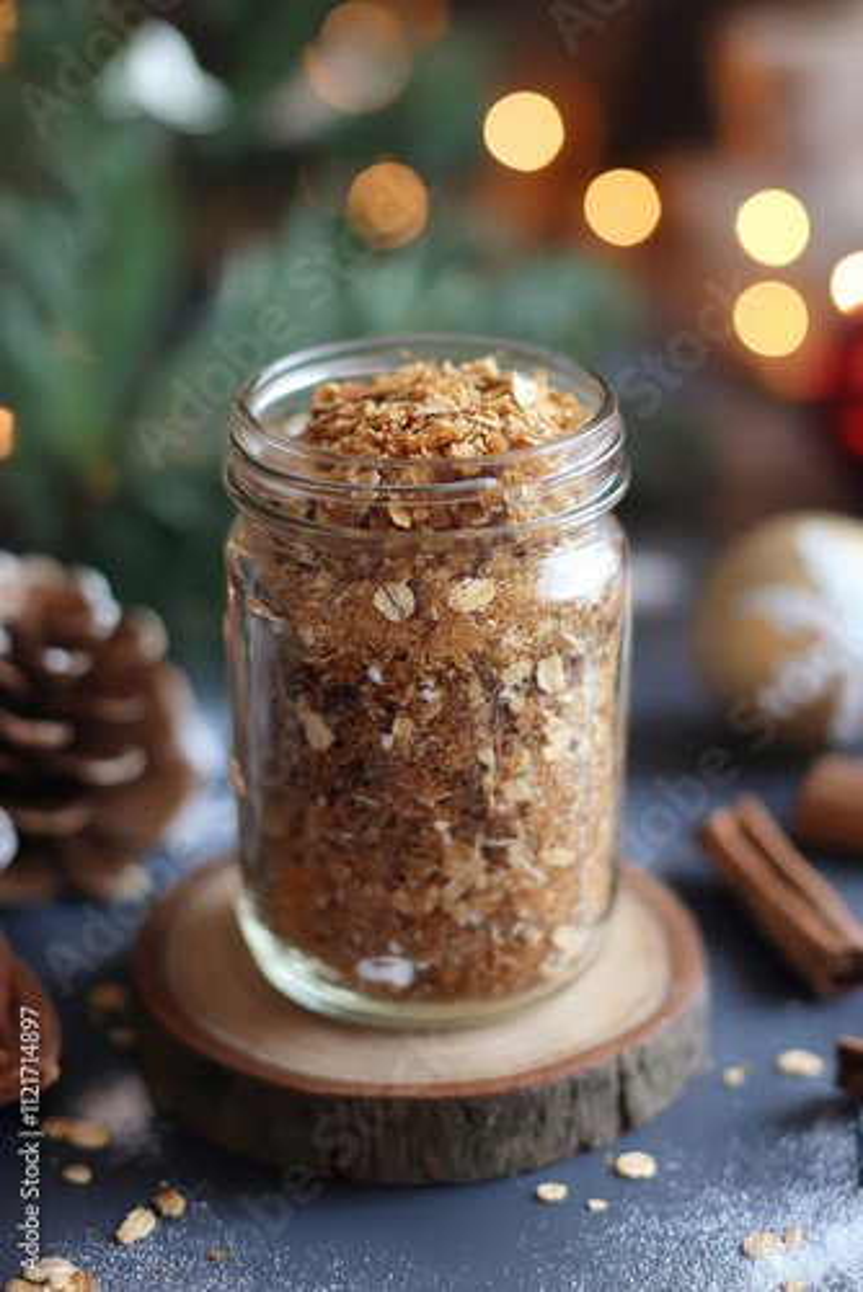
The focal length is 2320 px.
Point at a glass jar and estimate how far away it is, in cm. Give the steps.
Location: (427, 698)
Endpoints: (422, 337), (432, 1024)
Apparent size = √((432 − 422)² + (1024 − 337)²) = 687 px
Physical size ≈ 13.5 cm
Distance from the camera = focal length × physical size / apparent size = 2320 × 13.5 / 687 = 45.6 cm
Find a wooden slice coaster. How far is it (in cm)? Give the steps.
Location: (414, 1073)
Endpoints: (145, 1052), (698, 1052)
Apparent size = 698 − 145 = 553 px
Physical size ≈ 11.3 cm
Distance from the camera = focal length × physical size / apparent size = 2320 × 11.3 / 553 = 47.4 cm
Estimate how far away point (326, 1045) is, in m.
0.477
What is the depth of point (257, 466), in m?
0.454
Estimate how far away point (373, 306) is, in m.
0.600
